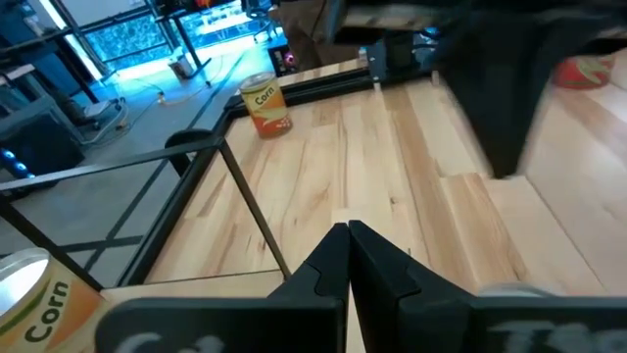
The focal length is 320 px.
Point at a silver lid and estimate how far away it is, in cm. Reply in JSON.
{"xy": [23, 265], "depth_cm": 21.7}
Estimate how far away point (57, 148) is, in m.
2.720
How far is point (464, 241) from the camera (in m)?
0.308
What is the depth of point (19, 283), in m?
0.201
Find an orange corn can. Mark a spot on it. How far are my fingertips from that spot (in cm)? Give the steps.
Where the fingertips would meet: pixel (346, 235), depth ≈ 11.0 cm
Orange corn can: pixel (262, 94), depth ≈ 52.5 cm
Ahead = object depth − fingertip depth = 52.5 − 11.0 = 41.5 cm
Right of the fingertips ≈ -10.0 cm
Down from the fingertips ≈ -16.0 cm
Distance = √(ahead² + right² + down²) = √(41.5² + (-10.0)² + (-16.0)²) = 45.6 cm
